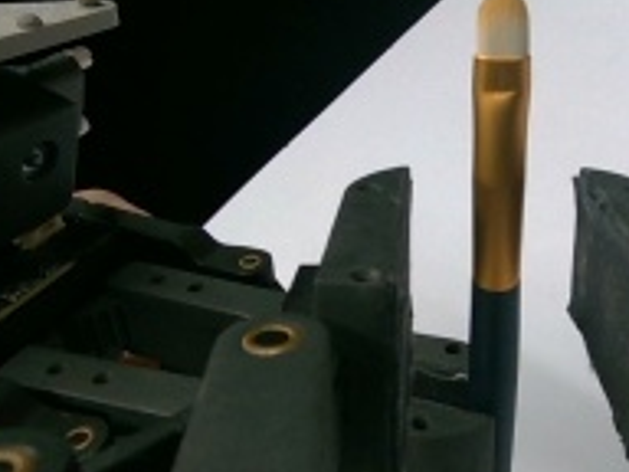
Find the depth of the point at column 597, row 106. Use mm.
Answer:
Its depth is about 360 millimeters.
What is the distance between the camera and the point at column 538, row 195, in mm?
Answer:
The point at column 538, row 195 sits about 342 millimeters away.
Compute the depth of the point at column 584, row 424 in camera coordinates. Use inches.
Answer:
The camera is 9.4 inches from the point at column 584, row 424.
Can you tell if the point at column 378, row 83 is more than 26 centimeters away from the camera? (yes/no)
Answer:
yes
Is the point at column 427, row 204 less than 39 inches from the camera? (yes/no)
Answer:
yes
